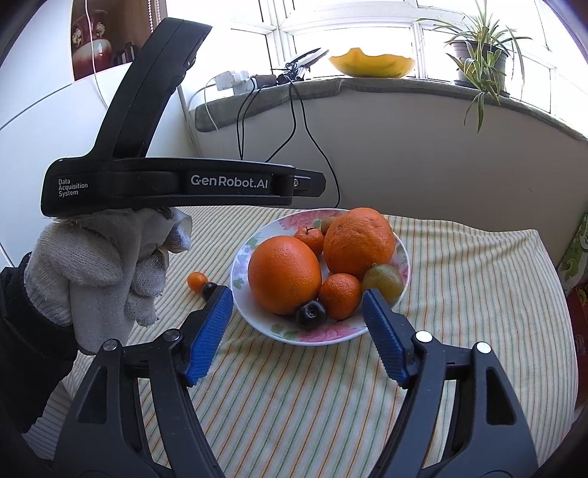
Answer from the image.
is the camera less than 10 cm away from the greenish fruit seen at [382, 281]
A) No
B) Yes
A
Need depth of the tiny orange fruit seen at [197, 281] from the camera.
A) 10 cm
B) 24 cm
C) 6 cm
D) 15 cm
B
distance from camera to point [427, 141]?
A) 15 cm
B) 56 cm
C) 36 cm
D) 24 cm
C
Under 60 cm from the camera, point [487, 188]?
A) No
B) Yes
B
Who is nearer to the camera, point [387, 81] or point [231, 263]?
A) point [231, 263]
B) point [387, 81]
A
